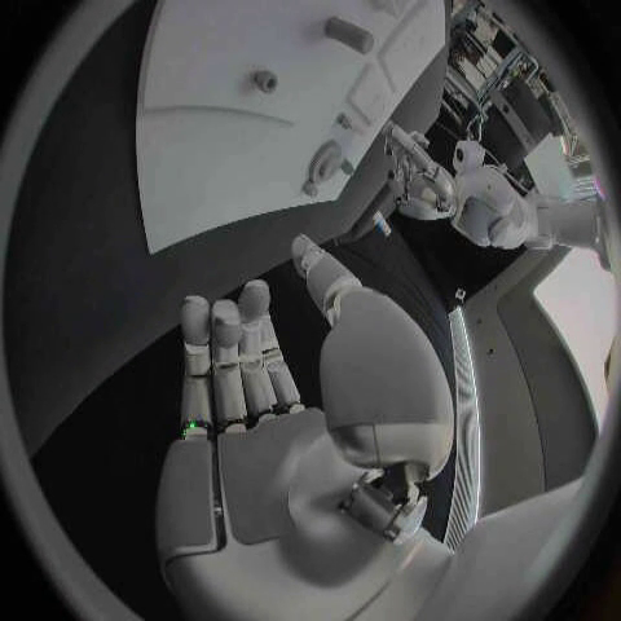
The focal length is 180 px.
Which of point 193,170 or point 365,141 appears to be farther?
point 365,141

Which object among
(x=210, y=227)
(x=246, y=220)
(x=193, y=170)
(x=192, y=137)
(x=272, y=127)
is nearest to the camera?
(x=192, y=137)

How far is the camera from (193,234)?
0.531 ft

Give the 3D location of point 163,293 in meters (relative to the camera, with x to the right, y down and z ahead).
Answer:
(-0.184, -0.019, 0.182)

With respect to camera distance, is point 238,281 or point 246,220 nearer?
point 246,220

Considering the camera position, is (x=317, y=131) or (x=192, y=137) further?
(x=317, y=131)

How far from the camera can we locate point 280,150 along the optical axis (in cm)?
16.4

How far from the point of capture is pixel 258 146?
14.0cm

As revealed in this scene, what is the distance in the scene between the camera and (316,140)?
18.6cm

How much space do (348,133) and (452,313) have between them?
3.189 metres

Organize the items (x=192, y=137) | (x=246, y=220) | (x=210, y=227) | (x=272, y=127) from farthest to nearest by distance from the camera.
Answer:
(x=246, y=220)
(x=210, y=227)
(x=272, y=127)
(x=192, y=137)

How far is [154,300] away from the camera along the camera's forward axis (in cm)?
17.5

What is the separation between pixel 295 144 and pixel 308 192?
84mm

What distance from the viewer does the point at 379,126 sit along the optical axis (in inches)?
9.68

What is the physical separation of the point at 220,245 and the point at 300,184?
0.459 feet

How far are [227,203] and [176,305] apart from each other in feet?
0.490

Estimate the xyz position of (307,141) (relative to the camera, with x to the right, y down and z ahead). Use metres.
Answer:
(0.002, -0.169, 0.178)

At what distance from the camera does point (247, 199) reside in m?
0.188

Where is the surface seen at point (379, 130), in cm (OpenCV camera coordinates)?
(14.9, -29.1, 25.9)

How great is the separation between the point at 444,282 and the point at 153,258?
3314 millimetres

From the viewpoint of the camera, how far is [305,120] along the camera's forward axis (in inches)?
5.92

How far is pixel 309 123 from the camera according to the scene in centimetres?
15.7

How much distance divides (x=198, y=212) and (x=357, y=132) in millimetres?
266
